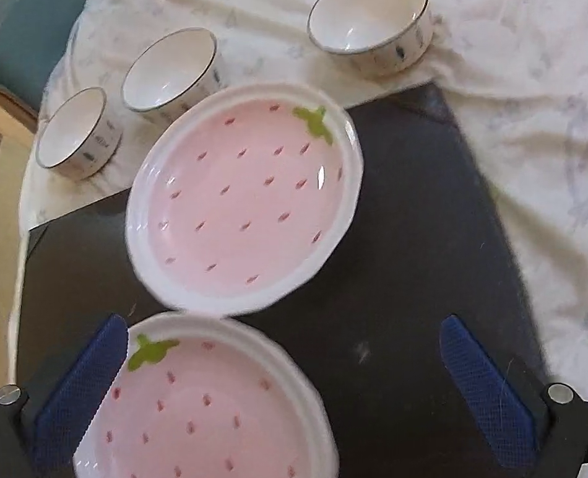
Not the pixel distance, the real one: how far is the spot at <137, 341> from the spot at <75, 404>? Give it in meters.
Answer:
About 0.191 meters.
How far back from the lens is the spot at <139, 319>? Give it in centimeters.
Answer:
Approximately 29.9 centimeters.
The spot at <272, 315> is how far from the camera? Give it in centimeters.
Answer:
Maybe 26.2 centimeters.
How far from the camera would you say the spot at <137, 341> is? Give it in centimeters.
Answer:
The camera is 25.2 centimeters from the spot at <137, 341>.
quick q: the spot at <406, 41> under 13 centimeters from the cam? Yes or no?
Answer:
no
